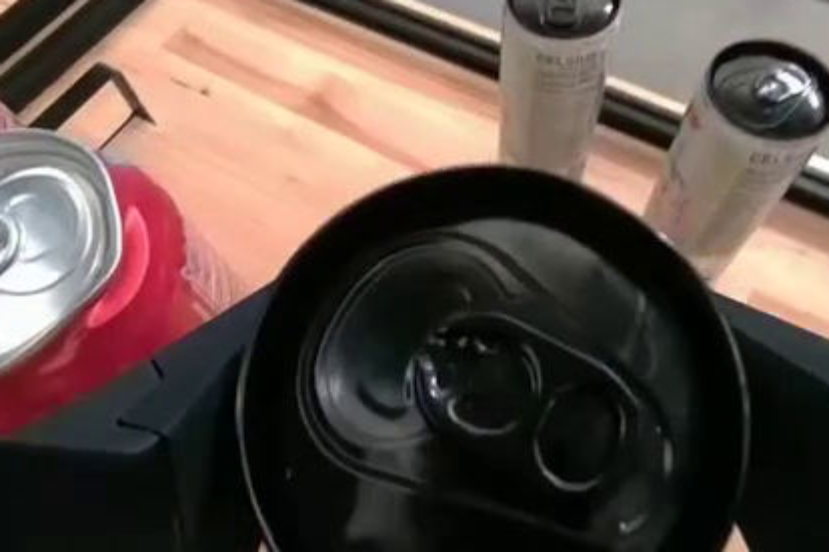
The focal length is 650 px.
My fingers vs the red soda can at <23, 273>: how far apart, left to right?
To be in line with the red soda can at <23, 273>, the fingertips should slide 0.087m left.
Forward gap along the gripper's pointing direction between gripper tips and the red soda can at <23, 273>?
The remaining forward travel before the fingers are even with the red soda can at <23, 273> is 0.010m.
